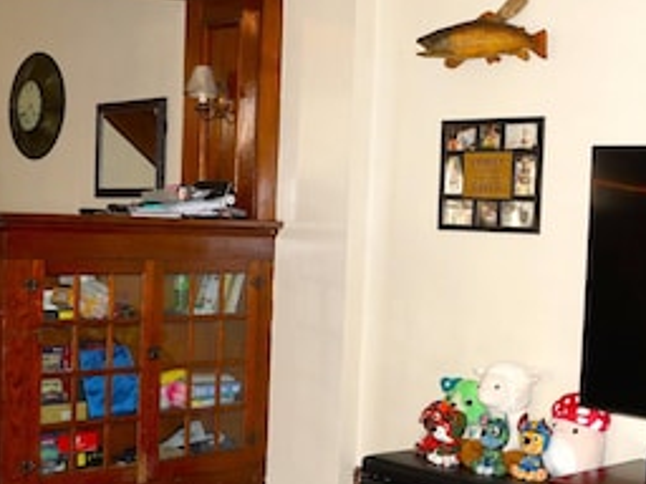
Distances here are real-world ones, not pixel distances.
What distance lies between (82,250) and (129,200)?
1.58 m

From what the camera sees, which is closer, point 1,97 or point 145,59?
point 145,59

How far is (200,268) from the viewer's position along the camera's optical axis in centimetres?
501

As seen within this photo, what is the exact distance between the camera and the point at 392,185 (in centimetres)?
501

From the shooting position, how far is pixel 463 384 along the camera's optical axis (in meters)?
4.44

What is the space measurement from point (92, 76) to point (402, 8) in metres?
2.20

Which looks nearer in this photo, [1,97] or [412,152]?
[412,152]

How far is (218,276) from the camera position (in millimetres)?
5091

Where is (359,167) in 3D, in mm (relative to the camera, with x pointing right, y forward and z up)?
(152, 5009, 307)

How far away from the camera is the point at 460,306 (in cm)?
470

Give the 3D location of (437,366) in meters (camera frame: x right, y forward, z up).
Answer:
(0.46, 4.79, -0.50)

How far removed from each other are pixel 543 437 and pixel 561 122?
3.74 ft

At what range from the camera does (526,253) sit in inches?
176

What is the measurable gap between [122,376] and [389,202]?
1.31m

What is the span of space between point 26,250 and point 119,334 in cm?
55

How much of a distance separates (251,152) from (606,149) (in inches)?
74.7

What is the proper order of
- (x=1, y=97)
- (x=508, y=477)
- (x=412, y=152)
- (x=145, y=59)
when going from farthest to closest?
(x=1, y=97)
(x=145, y=59)
(x=412, y=152)
(x=508, y=477)

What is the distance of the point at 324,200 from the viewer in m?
5.10

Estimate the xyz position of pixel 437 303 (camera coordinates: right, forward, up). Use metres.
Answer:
(0.46, 4.79, -0.25)

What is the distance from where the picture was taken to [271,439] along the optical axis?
5272 millimetres

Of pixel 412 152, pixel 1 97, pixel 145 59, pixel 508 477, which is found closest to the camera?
pixel 508 477

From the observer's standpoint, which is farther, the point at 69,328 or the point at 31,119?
the point at 31,119

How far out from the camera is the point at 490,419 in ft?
14.1
